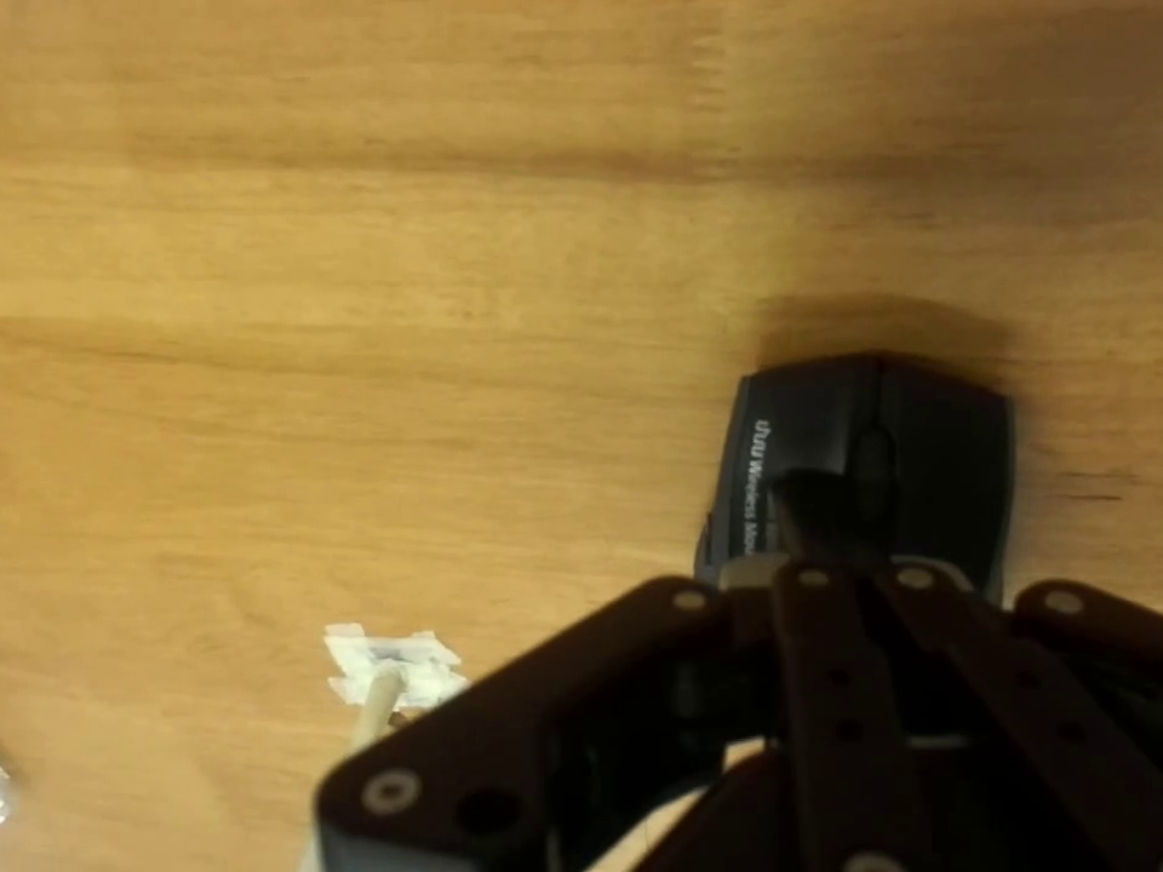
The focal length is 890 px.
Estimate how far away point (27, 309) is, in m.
0.21
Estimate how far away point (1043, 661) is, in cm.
10.0
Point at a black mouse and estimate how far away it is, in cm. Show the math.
Position in the image: (954, 472)
Endpoints: (720, 462), (1015, 483)
Size in pixels = √((1015 − 720)² + (483 − 462)²) = 296 px
Real size ≈ 5.6 cm
Distance from the camera = focal length × real size / size in pixels = 890 × 5.6 / 296 = 16.8 cm
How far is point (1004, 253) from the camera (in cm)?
16.6
